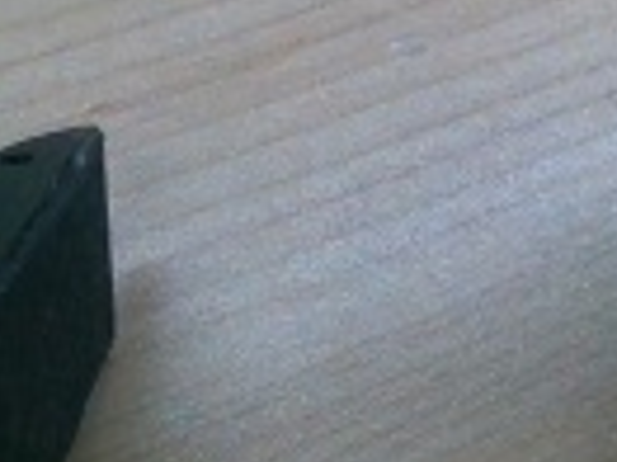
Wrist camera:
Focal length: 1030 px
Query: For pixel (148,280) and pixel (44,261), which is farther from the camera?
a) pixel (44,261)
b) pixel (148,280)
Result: b)
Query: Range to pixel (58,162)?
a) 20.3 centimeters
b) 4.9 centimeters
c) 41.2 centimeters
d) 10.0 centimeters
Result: d)
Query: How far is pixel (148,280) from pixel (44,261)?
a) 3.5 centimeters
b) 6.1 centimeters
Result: b)
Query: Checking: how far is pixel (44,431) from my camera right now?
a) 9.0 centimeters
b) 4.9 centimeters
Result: a)
